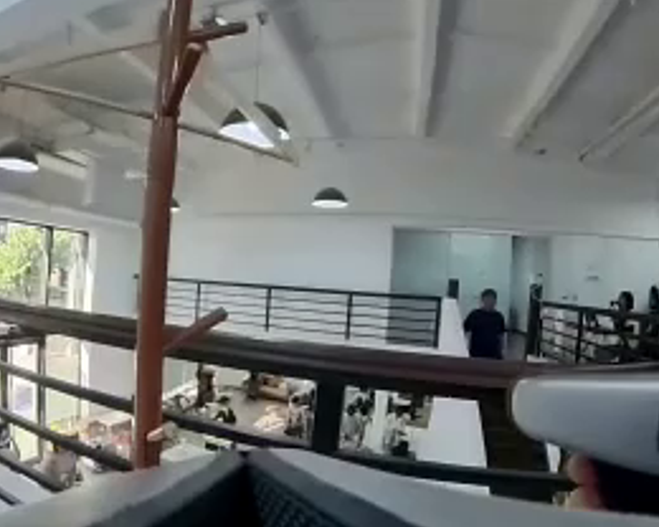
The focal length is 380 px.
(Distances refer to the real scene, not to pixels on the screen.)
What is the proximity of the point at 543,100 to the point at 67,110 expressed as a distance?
20.149ft

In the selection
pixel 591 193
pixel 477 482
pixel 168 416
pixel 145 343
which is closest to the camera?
pixel 145 343

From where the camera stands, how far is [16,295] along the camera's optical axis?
4.660m

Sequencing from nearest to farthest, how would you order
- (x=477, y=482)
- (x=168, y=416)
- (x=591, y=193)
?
1. (x=477, y=482)
2. (x=168, y=416)
3. (x=591, y=193)

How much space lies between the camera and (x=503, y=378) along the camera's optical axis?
78.0 cm

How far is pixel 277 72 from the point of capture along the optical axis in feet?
13.438

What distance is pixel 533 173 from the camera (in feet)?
19.325

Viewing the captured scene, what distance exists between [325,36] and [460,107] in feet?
7.977

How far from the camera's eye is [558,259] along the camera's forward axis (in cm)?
624.7

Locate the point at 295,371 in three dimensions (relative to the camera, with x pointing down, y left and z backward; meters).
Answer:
(0.236, 0.070, -0.823)

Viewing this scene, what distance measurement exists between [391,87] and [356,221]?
2.147 m

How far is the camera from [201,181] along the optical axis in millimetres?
6440

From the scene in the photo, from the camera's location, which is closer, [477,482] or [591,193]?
[477,482]

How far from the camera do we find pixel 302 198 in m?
6.198

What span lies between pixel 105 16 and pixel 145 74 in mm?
986

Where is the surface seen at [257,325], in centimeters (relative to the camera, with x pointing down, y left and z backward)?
(106.1, 120.0, -636.8)

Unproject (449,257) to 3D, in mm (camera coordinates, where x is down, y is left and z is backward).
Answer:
(-102, -1947, -6290)

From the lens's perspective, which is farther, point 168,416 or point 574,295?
point 574,295

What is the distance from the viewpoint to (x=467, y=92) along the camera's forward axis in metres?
4.873

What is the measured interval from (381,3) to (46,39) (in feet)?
10.538

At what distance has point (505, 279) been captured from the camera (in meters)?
6.225

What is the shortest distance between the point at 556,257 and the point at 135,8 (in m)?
6.820

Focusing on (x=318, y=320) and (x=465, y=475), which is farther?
(x=318, y=320)
